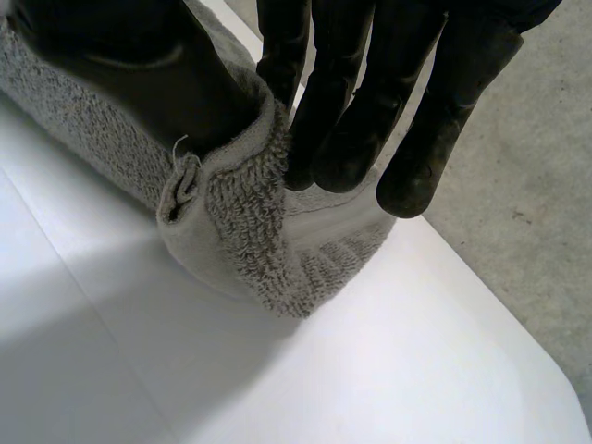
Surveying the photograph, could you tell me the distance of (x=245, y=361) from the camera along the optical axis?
17.7 centimetres

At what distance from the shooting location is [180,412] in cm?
14.4

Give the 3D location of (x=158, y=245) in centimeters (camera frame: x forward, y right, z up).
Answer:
(18.8, -6.9, -1.4)

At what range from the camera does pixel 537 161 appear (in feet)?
1.706

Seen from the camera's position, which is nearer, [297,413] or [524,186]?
[297,413]

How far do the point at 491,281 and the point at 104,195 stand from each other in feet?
1.909

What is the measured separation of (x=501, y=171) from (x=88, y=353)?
578 millimetres

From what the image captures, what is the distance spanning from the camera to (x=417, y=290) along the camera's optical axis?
0.376 meters

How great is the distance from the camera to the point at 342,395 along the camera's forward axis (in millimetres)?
203

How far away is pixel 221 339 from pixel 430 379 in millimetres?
178

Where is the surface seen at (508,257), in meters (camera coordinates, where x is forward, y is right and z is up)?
(0.560, 0.334, -0.060)

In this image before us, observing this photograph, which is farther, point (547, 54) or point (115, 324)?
point (547, 54)

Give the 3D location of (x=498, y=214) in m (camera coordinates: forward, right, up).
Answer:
(0.557, 0.316, 0.007)

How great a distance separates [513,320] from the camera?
0.543m

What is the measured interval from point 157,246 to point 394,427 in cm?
17.0

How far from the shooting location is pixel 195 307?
17.6cm

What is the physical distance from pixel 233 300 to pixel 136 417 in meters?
0.073

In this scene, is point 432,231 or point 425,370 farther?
point 432,231

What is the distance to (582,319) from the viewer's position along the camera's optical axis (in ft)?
1.733

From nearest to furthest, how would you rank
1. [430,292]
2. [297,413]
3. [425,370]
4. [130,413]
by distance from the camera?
[130,413], [297,413], [425,370], [430,292]

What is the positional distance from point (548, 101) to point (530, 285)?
0.270 metres

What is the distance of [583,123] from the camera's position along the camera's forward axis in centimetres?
48.8

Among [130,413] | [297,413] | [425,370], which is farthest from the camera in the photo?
[425,370]
